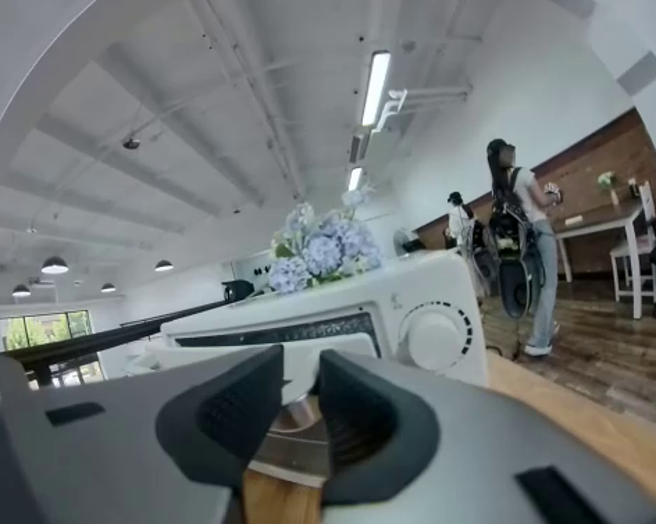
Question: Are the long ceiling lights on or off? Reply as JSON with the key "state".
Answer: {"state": "on"}

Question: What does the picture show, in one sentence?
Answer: A robot gripper faces a white appliance with a round dial and pale blue flowers on or behind it, in a large white-ceilinged room where people stand in the background.

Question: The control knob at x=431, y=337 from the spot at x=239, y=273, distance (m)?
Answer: 6.09m.

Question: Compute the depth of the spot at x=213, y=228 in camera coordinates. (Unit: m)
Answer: 5.70m.

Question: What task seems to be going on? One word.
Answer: Manipulation

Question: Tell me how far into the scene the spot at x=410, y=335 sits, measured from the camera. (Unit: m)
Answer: 0.14m.

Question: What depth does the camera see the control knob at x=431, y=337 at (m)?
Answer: 0.13m.

